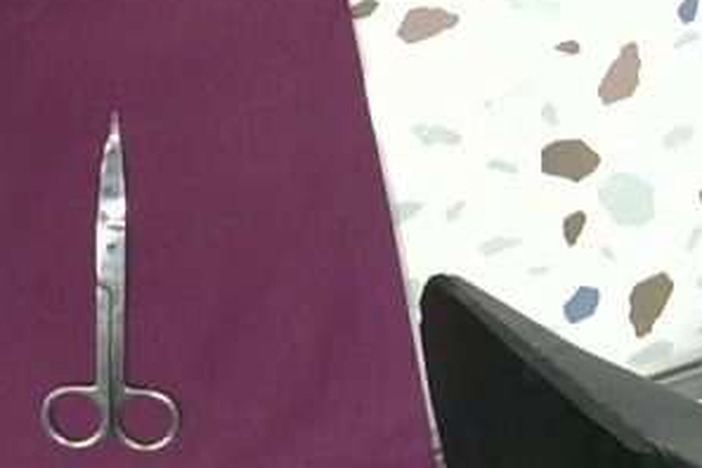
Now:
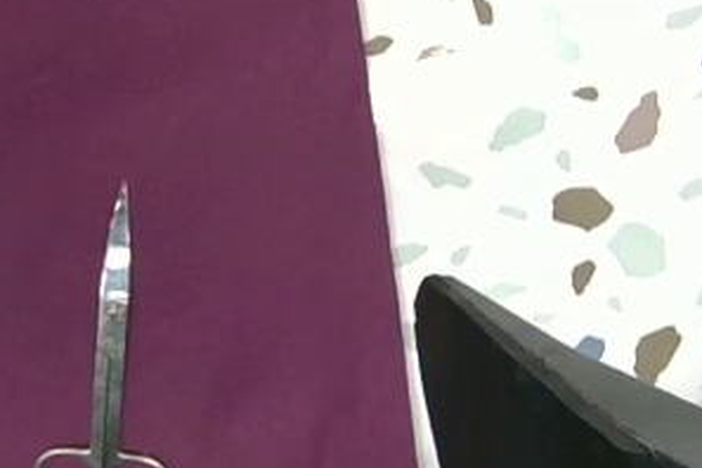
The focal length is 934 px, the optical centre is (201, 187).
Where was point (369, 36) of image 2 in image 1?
[355, 0]
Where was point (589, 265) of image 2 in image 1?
[580, 216]
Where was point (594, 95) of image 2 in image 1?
[575, 48]
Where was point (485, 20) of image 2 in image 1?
out of view
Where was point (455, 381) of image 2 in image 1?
on the gripper
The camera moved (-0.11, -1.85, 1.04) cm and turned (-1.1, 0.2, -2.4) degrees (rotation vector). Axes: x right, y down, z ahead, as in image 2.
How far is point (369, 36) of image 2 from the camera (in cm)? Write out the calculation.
In image 1: (355, 0)
Lens distortion: small
Without the rotation = (355, 0) rotated by (1.1, -0.2, 2.4) degrees = (360, -12)
Parallax in y = -12 − 36 = -48 px
Pixels from centre = -12 − 187 = -199 px
Depth = (focal length × move down − pixels from centre × move ahead) / parallax = (934 × (-1.85) − (-199) × 1.04) / (-48) = (-1727.9 − (-206.96)) / (-48) = -1520.94 / (-48) = 31.7 cm
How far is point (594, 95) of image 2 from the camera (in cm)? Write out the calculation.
In image 1: (575, 48)
Lens distortion: small
Without the rotation = (575, 48) rotated by (1.1, -0.2, 2.4) degrees = (578, 46)
Parallax in y = 46 − 95 = -49 px
Pixels from centre = 46 − 187 = -141 px
Depth = (focal length × move down − pixels from centre × move ahead) / parallax = (934 × (-1.85) − (-141) × 1.04) / (-49) = (-1727.9 − (-146.64)) / (-49) = -1581.26 / (-49) = 32.3 cm
